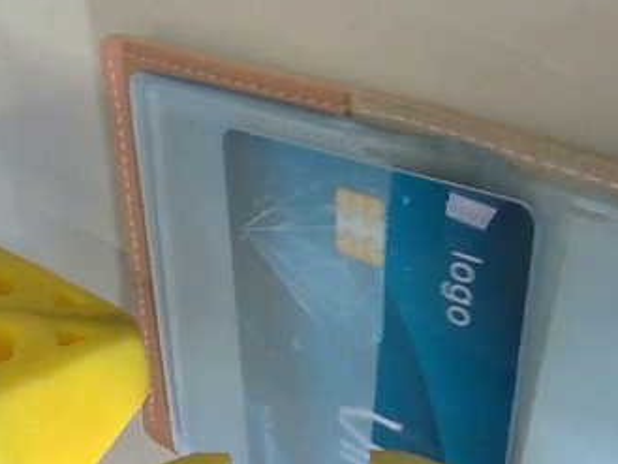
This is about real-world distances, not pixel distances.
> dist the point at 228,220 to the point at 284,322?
20 millimetres.
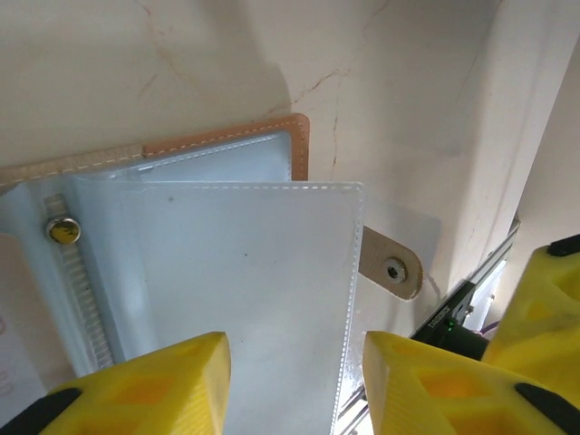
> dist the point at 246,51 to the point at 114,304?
79 millimetres.
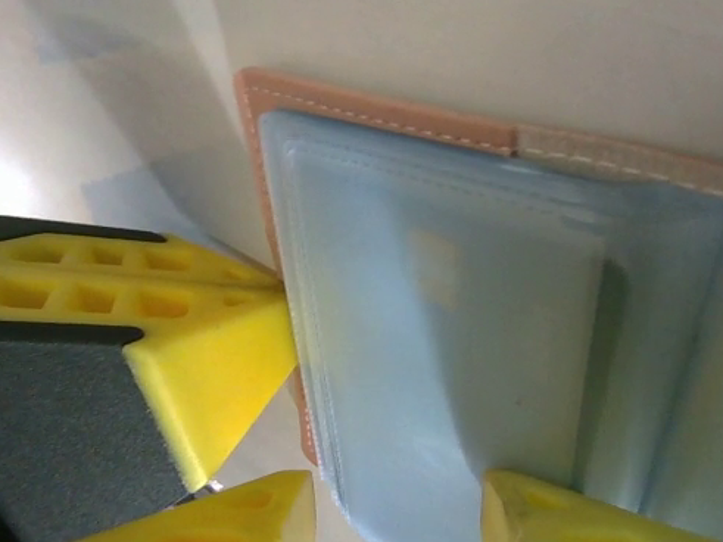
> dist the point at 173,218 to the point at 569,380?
122 millimetres.
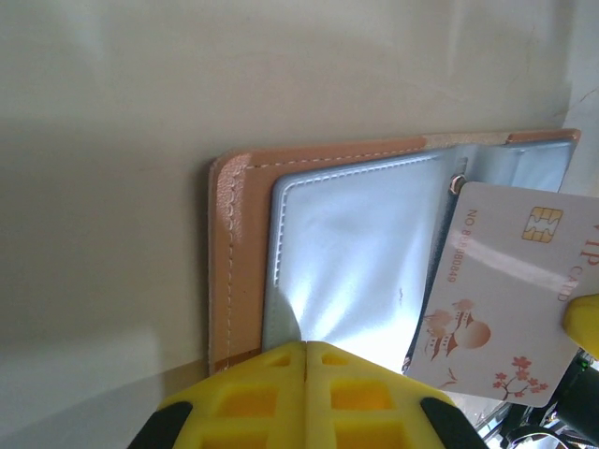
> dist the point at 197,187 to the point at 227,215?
7 millimetres.
